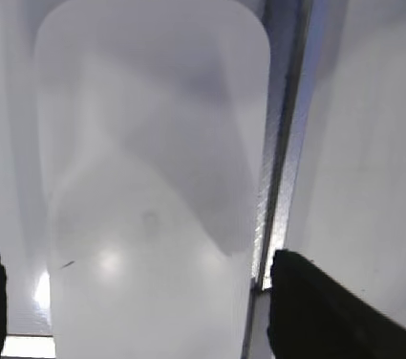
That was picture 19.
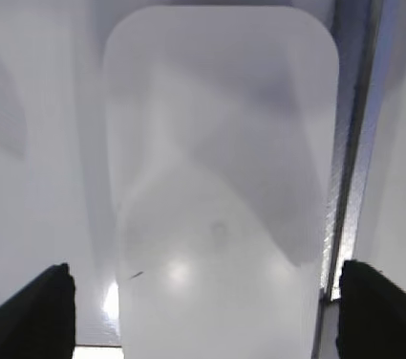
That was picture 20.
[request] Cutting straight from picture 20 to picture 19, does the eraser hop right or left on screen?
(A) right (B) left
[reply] B
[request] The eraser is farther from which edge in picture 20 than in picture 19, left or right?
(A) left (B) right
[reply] A
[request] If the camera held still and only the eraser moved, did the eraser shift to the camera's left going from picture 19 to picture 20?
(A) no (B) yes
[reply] A
